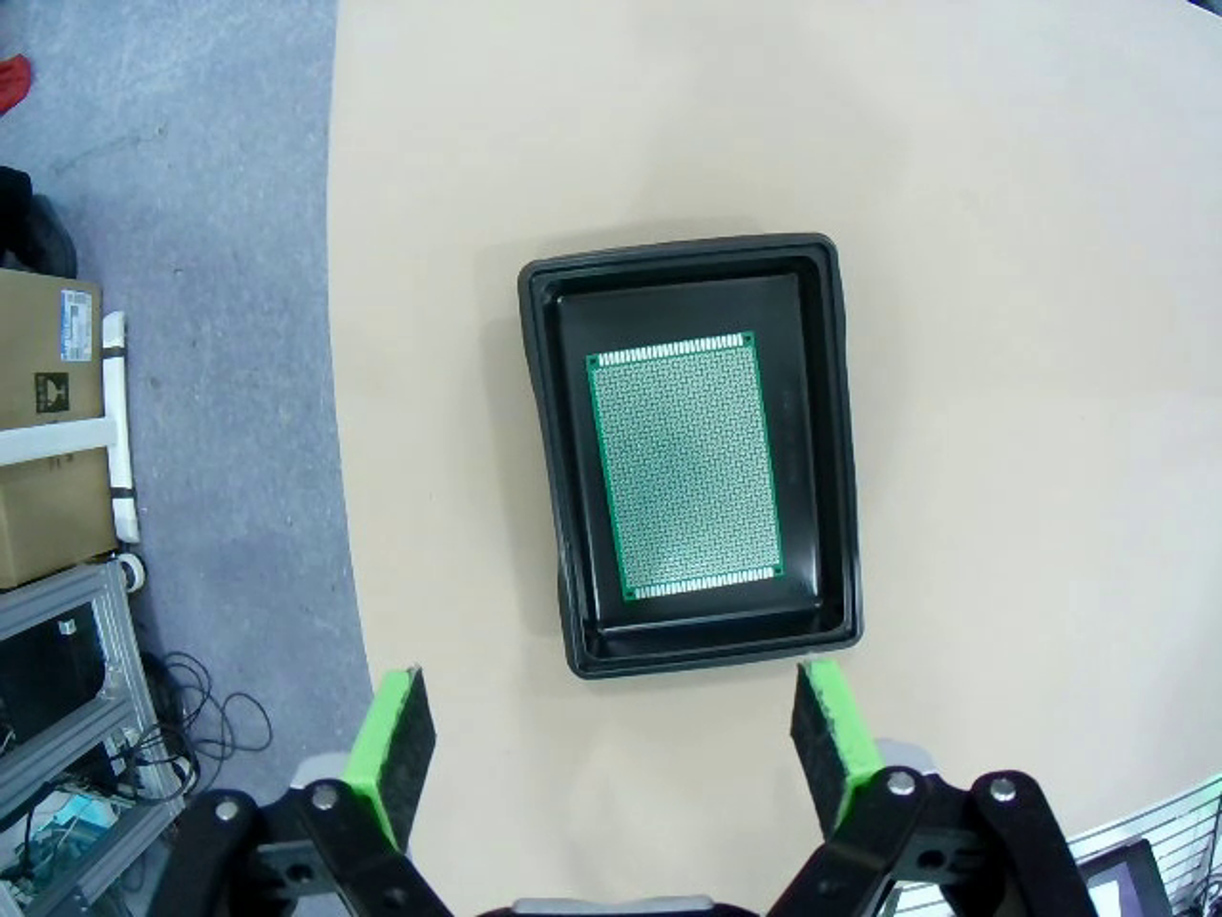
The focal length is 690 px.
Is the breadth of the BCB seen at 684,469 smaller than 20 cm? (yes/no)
Yes.
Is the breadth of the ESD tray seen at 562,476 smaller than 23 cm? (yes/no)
Yes.
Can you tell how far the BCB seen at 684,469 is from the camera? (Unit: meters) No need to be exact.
0.32 m.
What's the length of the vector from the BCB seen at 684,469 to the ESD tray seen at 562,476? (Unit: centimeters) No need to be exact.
6 cm.
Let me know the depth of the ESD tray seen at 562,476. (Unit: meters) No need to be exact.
0.30 m.
